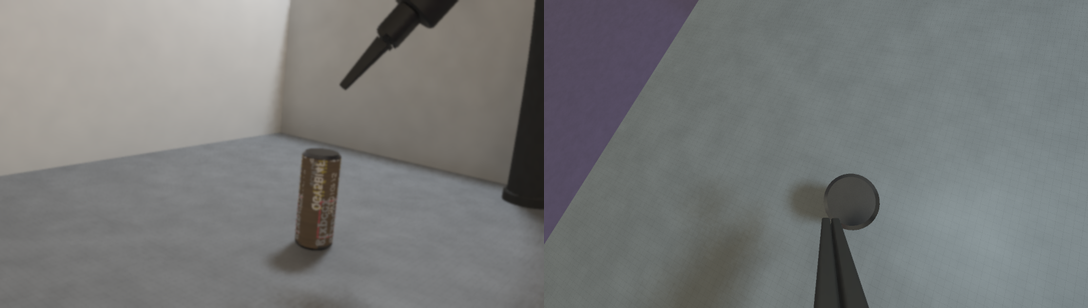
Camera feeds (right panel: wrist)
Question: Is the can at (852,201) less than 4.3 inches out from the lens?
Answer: No.

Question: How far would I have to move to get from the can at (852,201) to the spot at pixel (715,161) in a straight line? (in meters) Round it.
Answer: roughly 0.29 meters

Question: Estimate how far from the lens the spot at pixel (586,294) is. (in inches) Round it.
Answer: Maybe 14 inches.

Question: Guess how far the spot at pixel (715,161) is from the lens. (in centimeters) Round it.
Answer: About 40 centimeters from the camera.

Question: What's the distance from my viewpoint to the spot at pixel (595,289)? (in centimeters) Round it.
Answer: That's 37 centimeters.

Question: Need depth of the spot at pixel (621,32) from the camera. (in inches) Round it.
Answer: About 68 inches from the camera.

